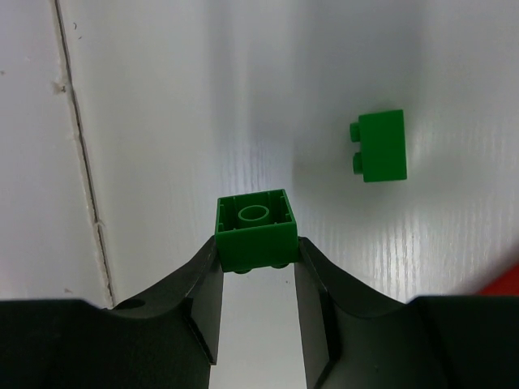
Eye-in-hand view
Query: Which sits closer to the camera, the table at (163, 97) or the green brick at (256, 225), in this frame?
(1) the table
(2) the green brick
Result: (2) the green brick
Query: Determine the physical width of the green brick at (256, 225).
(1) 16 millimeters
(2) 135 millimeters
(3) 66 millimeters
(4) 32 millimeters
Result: (4) 32 millimeters
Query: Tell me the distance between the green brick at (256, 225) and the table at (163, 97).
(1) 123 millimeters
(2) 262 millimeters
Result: (1) 123 millimeters
